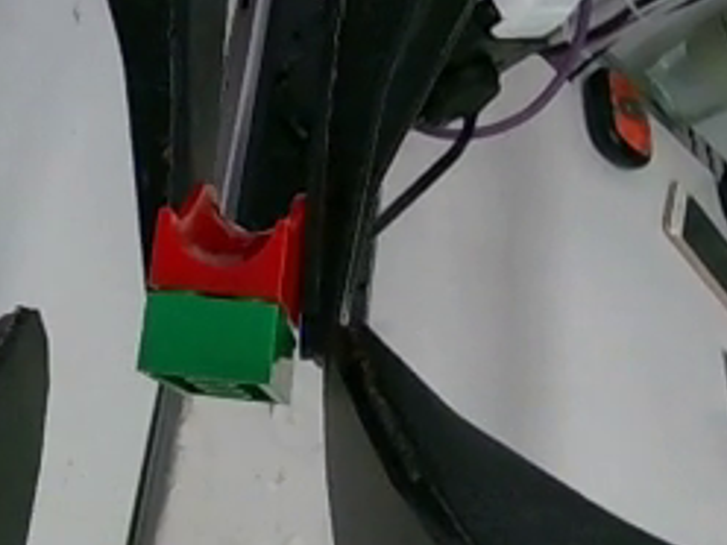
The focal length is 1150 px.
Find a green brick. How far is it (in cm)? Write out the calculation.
Position in the image: (206, 344)
Endpoints: (211, 393), (222, 300)
Span in the image = √((222 − 211)² + (393 − 300)²) = 94 px
Physical span ≈ 1.1 cm
Depth = focal length × physical span ÷ span in the image = 1150 × 1.1 ÷ 94 = 13.5 cm
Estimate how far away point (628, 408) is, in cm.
77.9
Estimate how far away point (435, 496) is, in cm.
8.8
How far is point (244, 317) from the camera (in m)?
0.137
